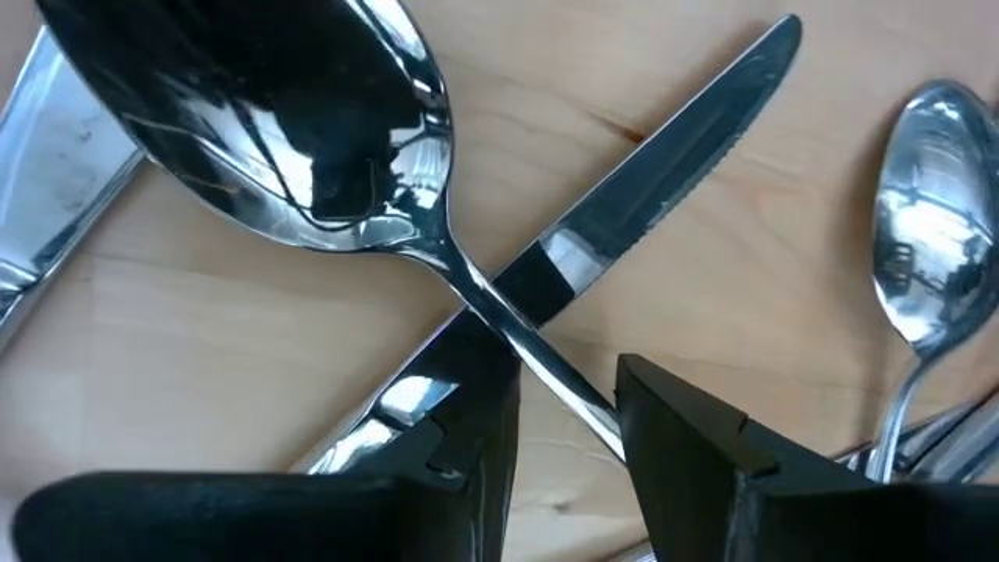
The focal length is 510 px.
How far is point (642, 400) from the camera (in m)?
0.084
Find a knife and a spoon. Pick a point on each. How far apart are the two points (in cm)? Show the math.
Knife: at (578, 248), depth ≈ 9.9 cm
Spoon: at (278, 96), depth ≈ 7.1 cm
Offset across the image ≈ 5.0 cm
Depth offset = 9.9 − 7.1 = 2.8 cm
Total distance = √(offset across the image² + depth offset²) = √(5.0² + 2.8²) = 5.7 cm
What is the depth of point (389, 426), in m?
0.099
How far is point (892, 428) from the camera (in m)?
0.141
